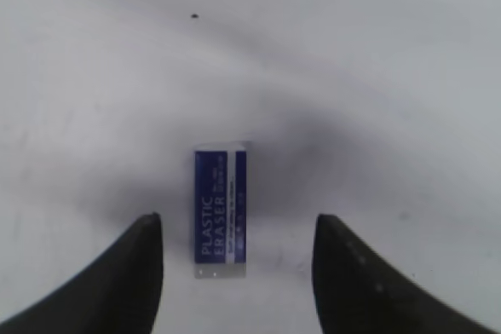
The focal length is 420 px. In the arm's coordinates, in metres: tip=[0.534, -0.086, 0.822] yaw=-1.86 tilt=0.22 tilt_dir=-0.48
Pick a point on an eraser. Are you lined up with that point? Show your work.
Eraser: pixel (221, 208)
Going straight down, the gripper lands at: (231, 213)
Gap right in the picture ≈ -0.004 m
Gap up in the picture ≈ 0.002 m
Picture right, in the arm's axes = (cos(yaw), sin(yaw)) = (cos(-1.86), sin(-1.86)) = (-0.285, -0.958)
Picture up, in the arm's axes = (-sin(yaw), cos(yaw)) = (0.958, -0.285)
Move = gap right × picture right + gap up × picture up = -0.004 × (-0.285, -0.958) + 0.002 × (0.958, -0.285) = (0.003, 0.003) m
Goal = tip + move = (0.534, -0.086) + (0.003, 0.003) = (0.537, -0.083) m
Distance to move = √(0.003² + 0.003²) = 0.004 m
Lined up (within 0.02 m)? 0.004 < 0.02, so yes
